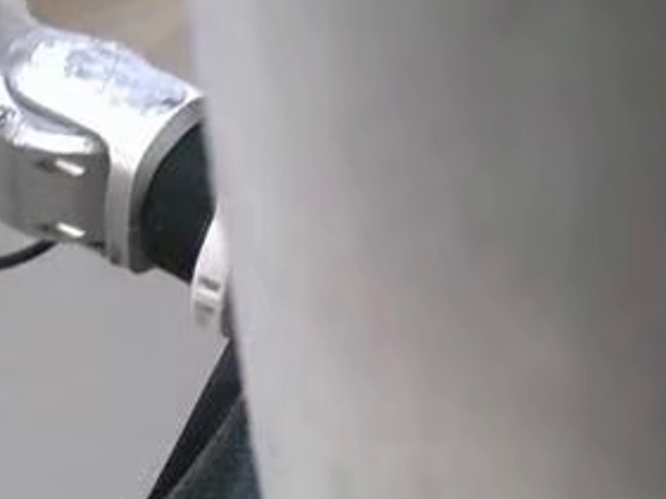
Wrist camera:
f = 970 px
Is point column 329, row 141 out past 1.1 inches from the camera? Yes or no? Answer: Yes
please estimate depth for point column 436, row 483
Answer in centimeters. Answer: 5.6 centimeters
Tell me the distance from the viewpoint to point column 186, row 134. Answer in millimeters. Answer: 285 millimeters
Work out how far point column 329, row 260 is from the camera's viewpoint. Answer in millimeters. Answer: 56 millimeters
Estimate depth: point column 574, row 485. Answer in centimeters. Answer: 5.3 centimeters
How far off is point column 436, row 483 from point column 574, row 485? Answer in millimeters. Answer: 8 millimeters
